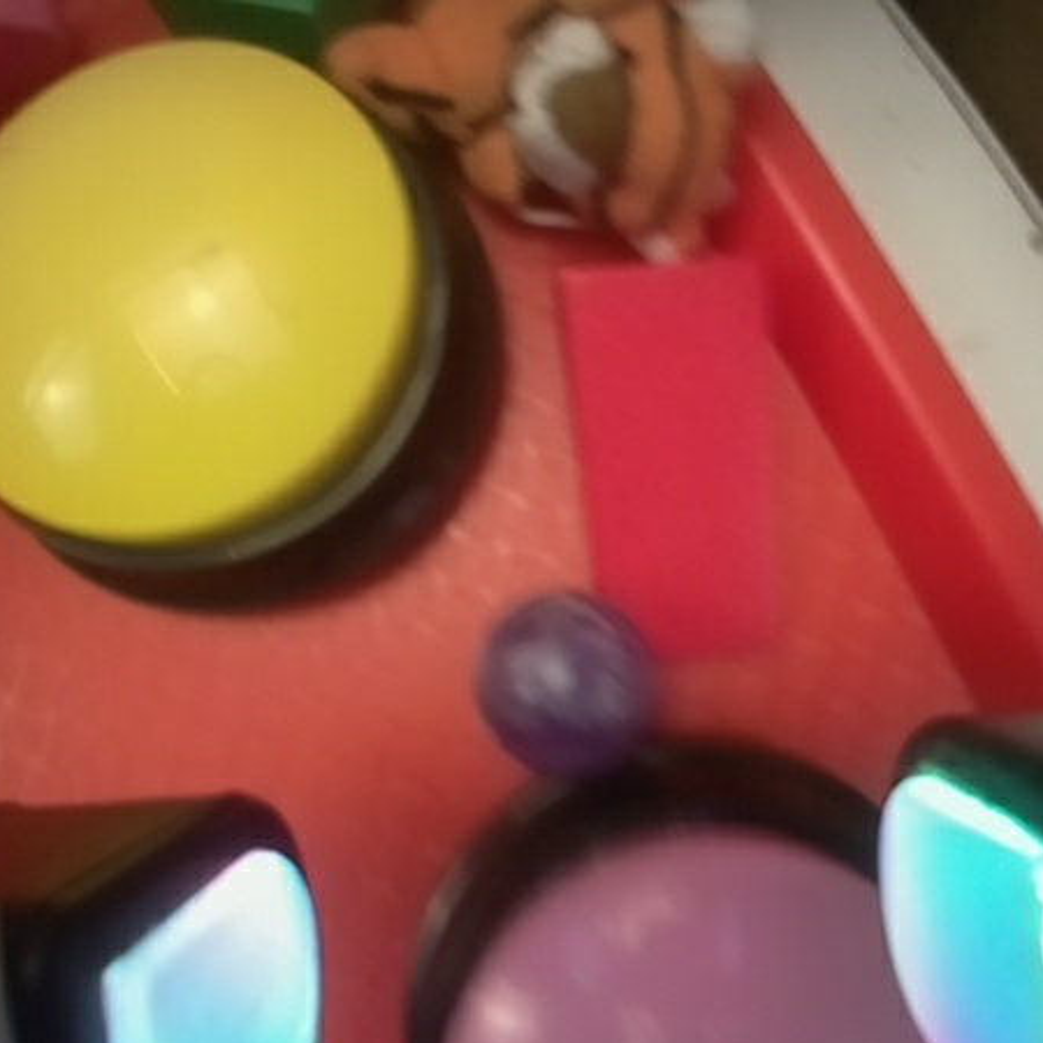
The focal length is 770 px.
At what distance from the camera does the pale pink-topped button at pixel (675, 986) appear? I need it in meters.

0.093 m.

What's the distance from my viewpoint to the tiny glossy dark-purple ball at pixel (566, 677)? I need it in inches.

4.0 in.

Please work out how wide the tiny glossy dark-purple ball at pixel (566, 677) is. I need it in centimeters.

2.6 cm.

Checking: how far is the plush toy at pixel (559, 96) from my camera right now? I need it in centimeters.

10.2 cm.

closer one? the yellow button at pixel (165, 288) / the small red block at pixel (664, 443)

The yellow button.

